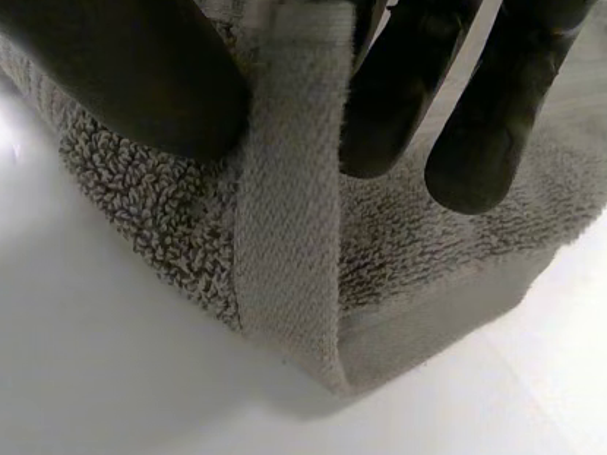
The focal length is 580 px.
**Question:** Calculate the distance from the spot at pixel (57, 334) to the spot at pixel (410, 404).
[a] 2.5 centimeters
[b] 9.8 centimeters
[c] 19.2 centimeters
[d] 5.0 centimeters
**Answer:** b

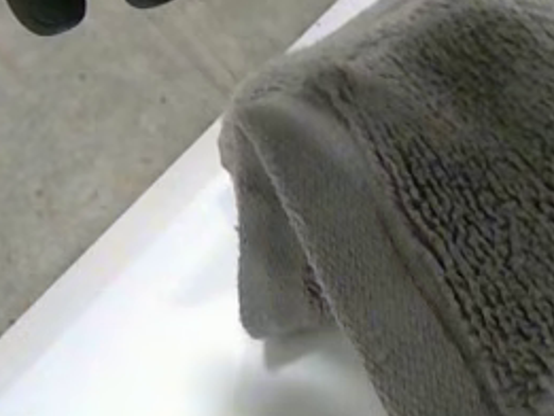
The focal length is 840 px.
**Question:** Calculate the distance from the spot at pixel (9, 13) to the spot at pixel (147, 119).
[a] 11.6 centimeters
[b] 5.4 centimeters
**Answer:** a

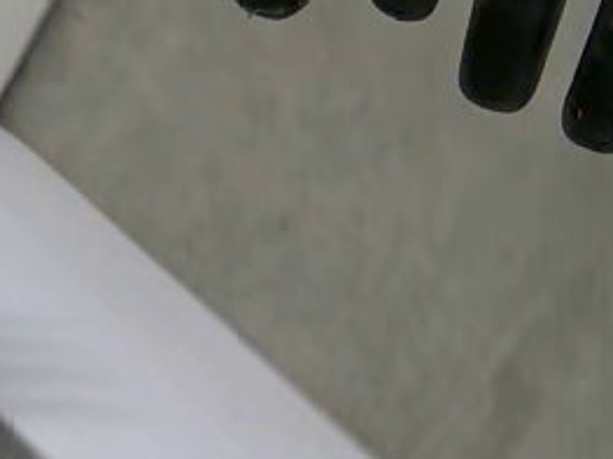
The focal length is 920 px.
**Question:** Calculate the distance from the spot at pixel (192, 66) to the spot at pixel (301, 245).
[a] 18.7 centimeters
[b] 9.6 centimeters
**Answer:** a

